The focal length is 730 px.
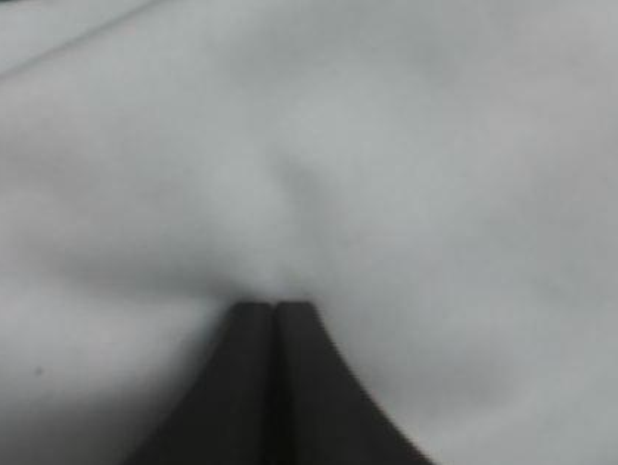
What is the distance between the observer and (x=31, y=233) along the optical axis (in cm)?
10.7

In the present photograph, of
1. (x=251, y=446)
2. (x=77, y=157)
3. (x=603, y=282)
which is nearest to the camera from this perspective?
(x=251, y=446)

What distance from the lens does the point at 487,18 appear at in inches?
5.12

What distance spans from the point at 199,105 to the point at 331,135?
0.075 ft

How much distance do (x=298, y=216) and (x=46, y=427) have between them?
5.0 centimetres

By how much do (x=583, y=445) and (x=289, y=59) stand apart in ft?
0.297

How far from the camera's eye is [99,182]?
0.108m

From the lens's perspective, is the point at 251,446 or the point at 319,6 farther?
the point at 319,6

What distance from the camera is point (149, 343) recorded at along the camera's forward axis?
0.115 metres

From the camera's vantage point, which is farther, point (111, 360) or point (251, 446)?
point (111, 360)

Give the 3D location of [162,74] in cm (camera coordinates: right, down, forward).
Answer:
(-2.3, -2.4, 11.0)

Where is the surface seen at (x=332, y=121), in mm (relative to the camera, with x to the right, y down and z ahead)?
(4, -19, 121)

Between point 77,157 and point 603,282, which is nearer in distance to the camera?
point 77,157

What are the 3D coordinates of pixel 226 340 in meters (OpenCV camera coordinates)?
(-0.011, 0.015, 0.103)

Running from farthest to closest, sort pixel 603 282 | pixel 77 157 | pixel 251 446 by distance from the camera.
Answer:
1. pixel 603 282
2. pixel 77 157
3. pixel 251 446

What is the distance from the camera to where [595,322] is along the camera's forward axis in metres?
0.144

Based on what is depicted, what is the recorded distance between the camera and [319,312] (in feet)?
0.408

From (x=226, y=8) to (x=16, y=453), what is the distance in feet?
0.243

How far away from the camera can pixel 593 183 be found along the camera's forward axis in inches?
5.53

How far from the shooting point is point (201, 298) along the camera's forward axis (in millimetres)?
118

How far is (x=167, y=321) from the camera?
0.116 meters

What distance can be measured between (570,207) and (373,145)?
0.041 m
